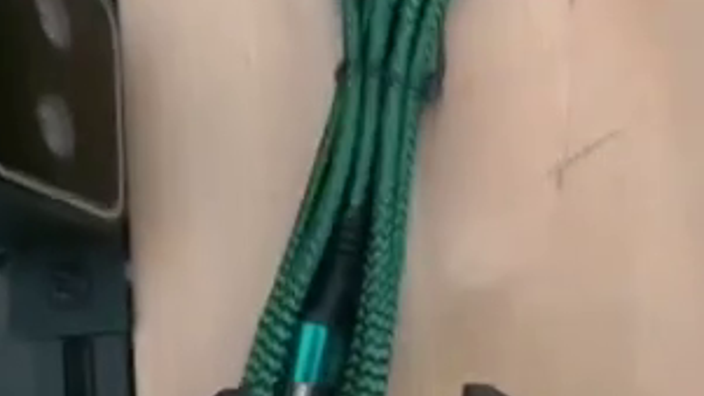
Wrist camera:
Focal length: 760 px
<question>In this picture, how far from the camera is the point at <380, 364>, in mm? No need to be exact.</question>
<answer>124</answer>
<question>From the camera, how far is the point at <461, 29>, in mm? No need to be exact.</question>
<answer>143</answer>
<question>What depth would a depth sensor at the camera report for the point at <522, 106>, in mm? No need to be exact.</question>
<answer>140</answer>
